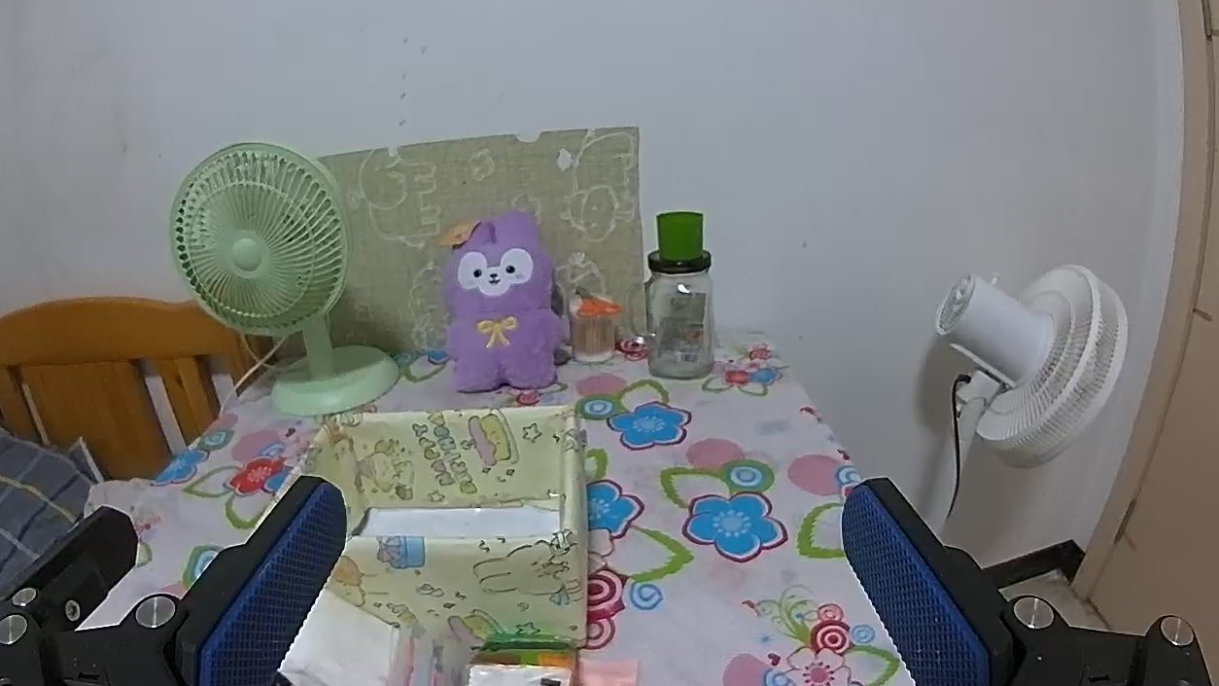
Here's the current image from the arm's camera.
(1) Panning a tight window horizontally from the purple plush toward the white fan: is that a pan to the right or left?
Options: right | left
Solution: right
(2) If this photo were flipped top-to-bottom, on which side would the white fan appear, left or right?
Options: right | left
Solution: right
